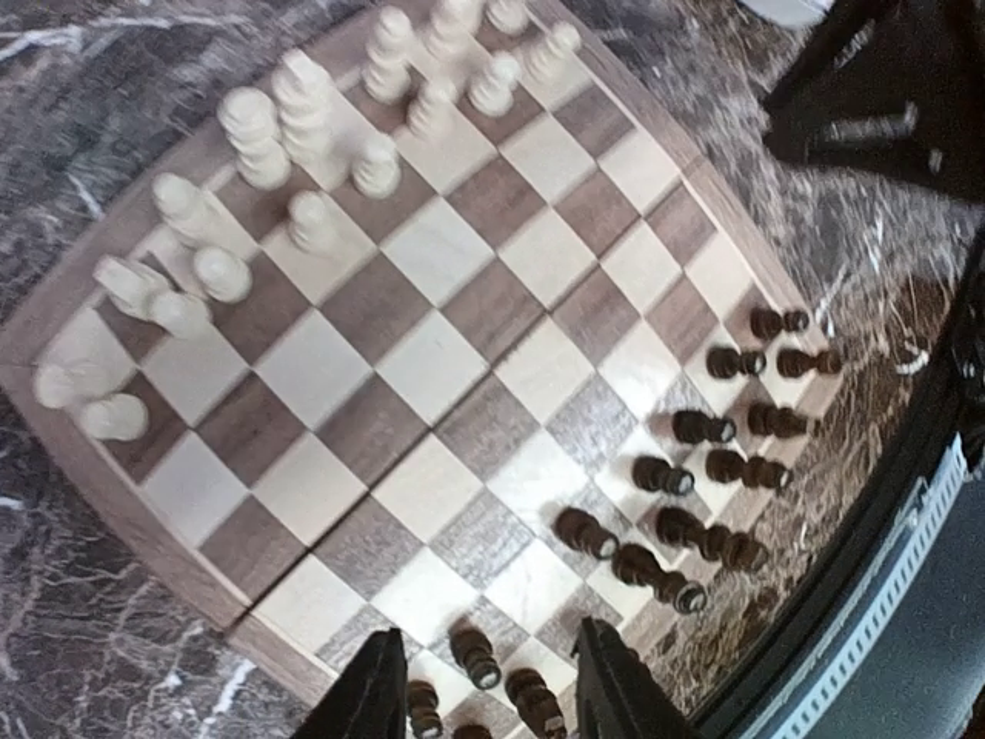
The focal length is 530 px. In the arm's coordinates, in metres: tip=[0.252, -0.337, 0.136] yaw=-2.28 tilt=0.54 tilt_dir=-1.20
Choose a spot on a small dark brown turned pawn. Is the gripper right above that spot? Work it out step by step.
Small dark brown turned pawn: pixel (539, 708)
Spot straight below the gripper: (418, 537)
Gap right in the image ≈ 0.037 m
Gap up in the image ≈ -0.065 m
Image right, in the arm's axes = (cos(yaw), sin(yaw)) = (cos(-2.28), sin(-2.28)) = (-0.651, -0.759)
Image up, in the arm's axes = (-sin(yaw), cos(yaw)) = (0.759, -0.651)
Move = gap right × image right + gap up × image up = 0.037 × (-0.651, -0.759) + (-0.065) × (0.759, -0.651) = (-0.073, 0.014) m
Goal = tip + move = (0.252, -0.337) + (-0.073, 0.014) = (0.179, -0.323) m
Length of the move = √((-0.073)² + 0.014²) = 0.074 m
Lined up (within 0.02 m)? 0.074 ≥ 0.02, so no
